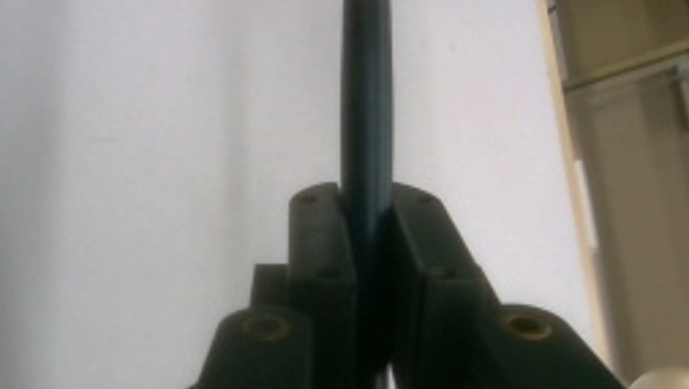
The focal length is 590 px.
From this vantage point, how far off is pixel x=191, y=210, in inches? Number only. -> 7.0
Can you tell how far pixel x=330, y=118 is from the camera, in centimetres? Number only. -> 24.1
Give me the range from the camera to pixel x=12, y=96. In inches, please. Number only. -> 5.5
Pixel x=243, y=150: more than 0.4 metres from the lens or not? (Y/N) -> N.
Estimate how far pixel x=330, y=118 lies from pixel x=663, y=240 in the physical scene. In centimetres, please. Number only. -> 133.5
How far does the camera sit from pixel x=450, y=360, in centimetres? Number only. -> 7.2
